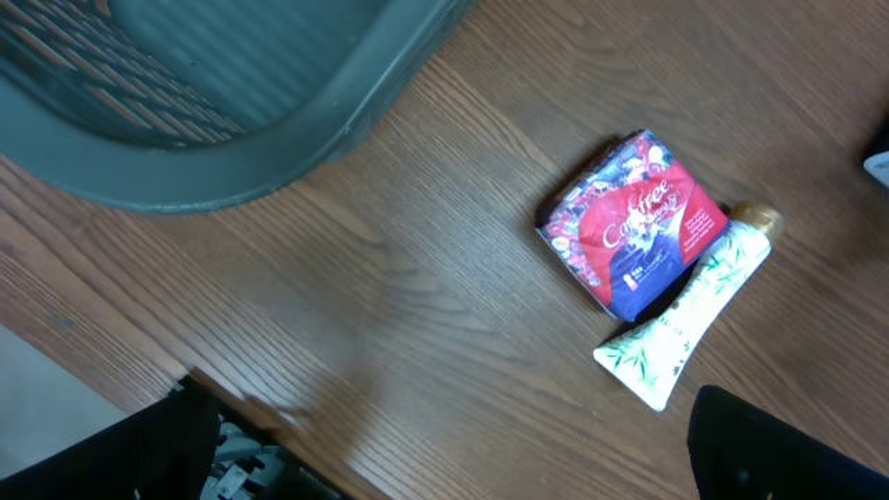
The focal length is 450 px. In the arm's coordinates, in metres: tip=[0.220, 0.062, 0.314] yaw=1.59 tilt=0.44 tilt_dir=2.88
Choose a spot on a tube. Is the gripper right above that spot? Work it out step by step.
Tube: pixel (646, 354)
Going straight down, the gripper lands at: (399, 276)
Gap right in the image: about 0.219 m
Gap up in the image: about -0.066 m
Image right, in the arm's axes = (cos(yaw), sin(yaw)) = (cos(1.59), sin(1.59)) = (-0.019, 1.000)
Image up, in the arm's axes = (-sin(yaw), cos(yaw)) = (-1.000, -0.019)
Move = gap right * image right + gap up * image up = 0.219 * (-0.019, 1.000) + (-0.066) * (-1.000, -0.019) = (0.062, 0.220) m
Target = tip + move = (0.220, 0.062) + (0.062, 0.220) = (0.282, 0.282) m
Length of the move = sqrt(0.062^2 + 0.220^2) = 0.229 m
Lined up (within 0.02 m)? 0.229 >= 0.02, so no
